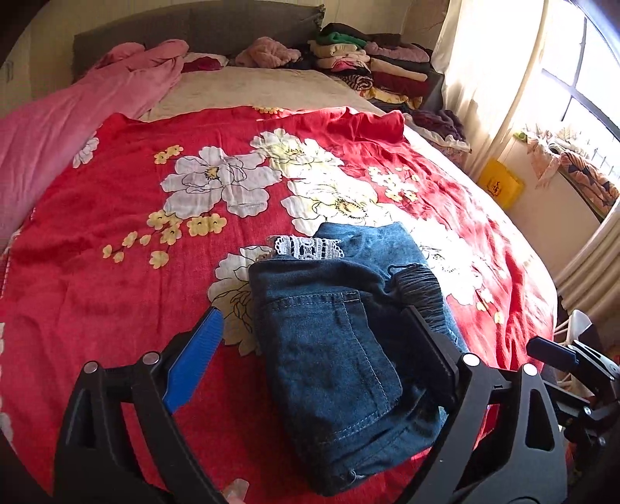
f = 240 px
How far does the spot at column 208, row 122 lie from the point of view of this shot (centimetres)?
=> The depth is 40 cm.
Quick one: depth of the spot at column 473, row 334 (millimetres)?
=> About 208 mm.
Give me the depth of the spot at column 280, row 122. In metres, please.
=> Looks like 0.41 m.
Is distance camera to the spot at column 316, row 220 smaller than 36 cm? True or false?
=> True
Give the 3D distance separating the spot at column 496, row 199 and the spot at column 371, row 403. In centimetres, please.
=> roughly 171 cm
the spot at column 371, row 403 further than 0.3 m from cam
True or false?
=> False
